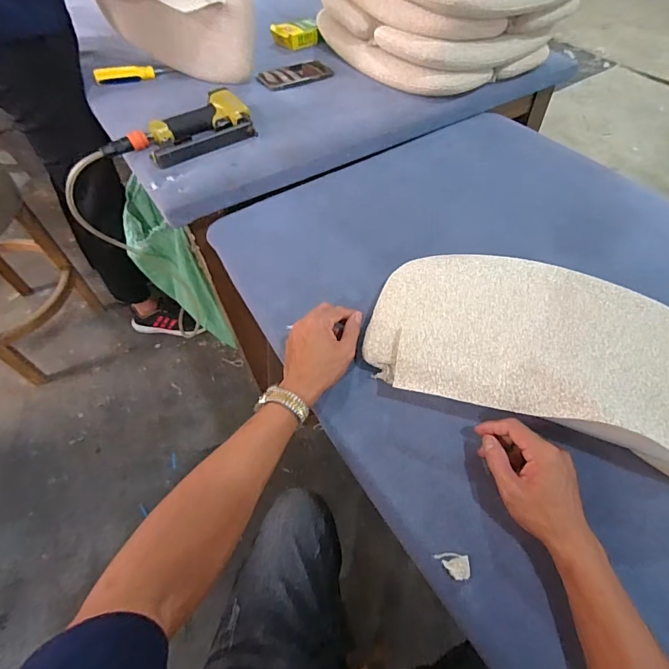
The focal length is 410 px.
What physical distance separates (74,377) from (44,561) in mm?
538

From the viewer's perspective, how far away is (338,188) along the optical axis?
72.9 centimetres

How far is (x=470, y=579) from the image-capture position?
0.392 metres

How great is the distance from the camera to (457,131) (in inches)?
31.57

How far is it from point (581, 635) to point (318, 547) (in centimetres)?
37.5

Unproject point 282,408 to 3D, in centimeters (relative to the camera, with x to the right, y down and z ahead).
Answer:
(-5.3, 7.9, 45.7)

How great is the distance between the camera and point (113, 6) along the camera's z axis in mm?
901

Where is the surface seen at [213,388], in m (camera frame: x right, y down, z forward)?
(-0.376, 0.168, 1.384)

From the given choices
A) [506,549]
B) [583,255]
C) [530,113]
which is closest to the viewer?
[506,549]

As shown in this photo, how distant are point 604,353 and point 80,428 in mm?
1416

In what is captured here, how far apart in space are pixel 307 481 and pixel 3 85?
1104mm

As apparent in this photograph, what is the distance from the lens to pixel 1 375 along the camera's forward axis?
1491mm

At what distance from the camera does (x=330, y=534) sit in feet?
2.174

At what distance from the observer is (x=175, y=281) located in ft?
3.597

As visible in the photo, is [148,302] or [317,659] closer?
[317,659]

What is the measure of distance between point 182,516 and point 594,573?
35.4cm

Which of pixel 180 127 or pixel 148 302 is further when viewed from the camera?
pixel 148 302

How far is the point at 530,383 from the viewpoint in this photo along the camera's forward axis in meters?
0.418

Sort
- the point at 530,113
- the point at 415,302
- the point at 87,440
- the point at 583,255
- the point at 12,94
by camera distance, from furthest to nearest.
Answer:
1. the point at 87,440
2. the point at 530,113
3. the point at 12,94
4. the point at 583,255
5. the point at 415,302

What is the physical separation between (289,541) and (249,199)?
54.8 centimetres

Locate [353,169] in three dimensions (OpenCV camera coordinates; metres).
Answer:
(0.041, -0.314, 0.759)

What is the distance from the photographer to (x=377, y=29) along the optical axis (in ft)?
2.712

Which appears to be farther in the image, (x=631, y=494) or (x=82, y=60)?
(x=82, y=60)
